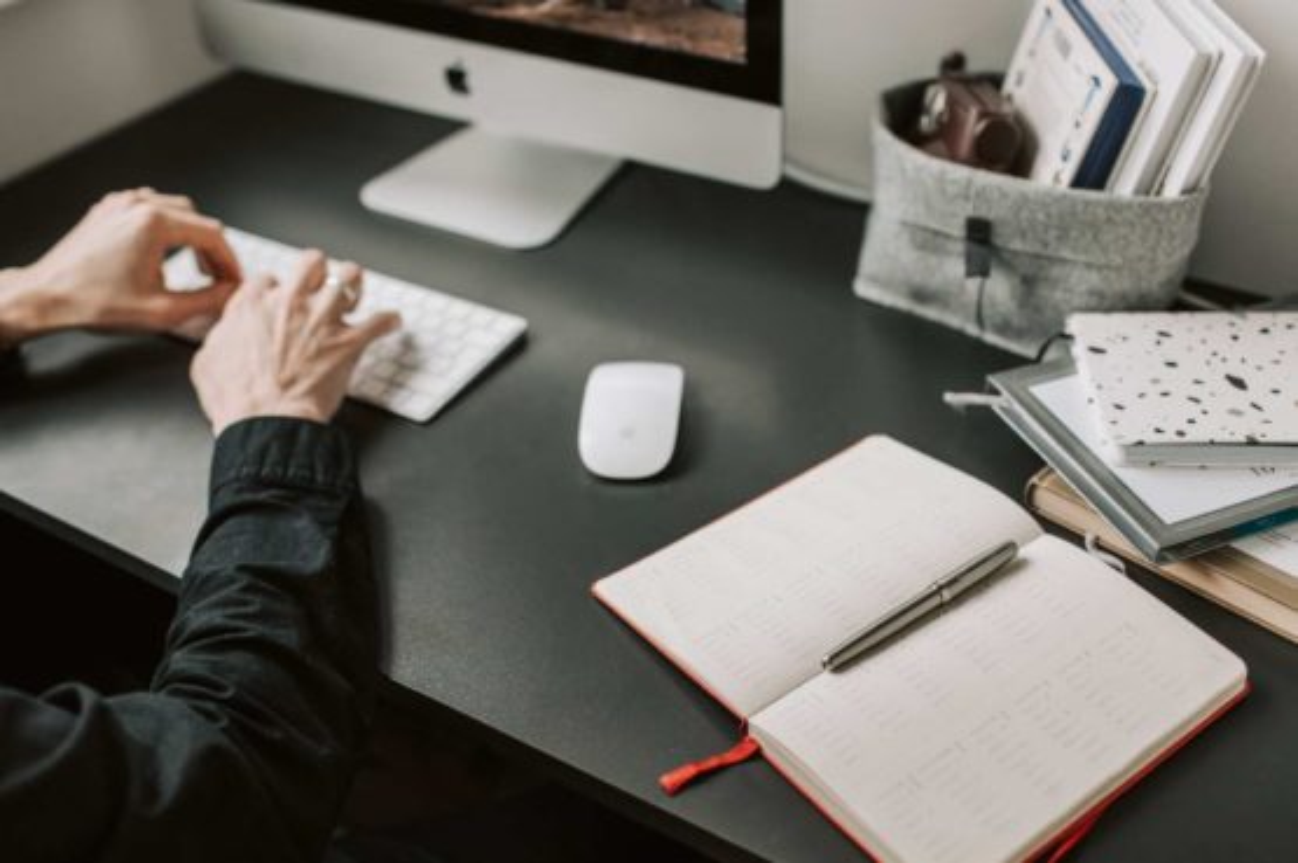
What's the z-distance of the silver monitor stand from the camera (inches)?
54.7
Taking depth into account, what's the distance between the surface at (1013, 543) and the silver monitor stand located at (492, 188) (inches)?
21.7
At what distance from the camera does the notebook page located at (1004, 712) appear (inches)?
37.0
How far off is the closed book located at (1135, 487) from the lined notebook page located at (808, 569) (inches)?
7.3
